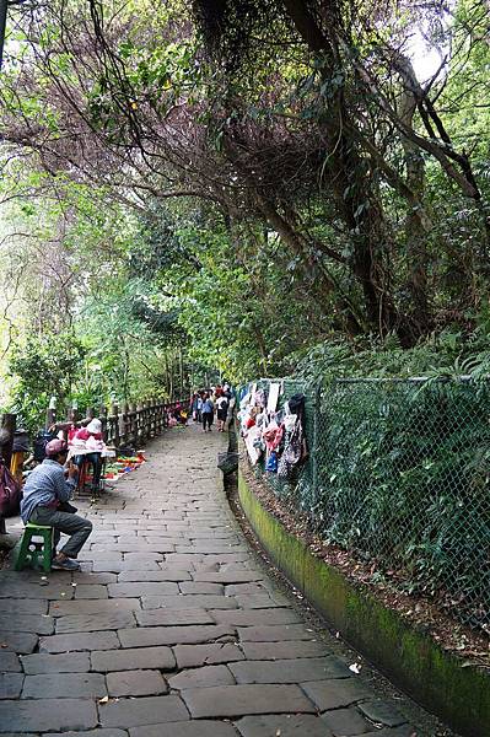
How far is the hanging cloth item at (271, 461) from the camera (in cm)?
770.3
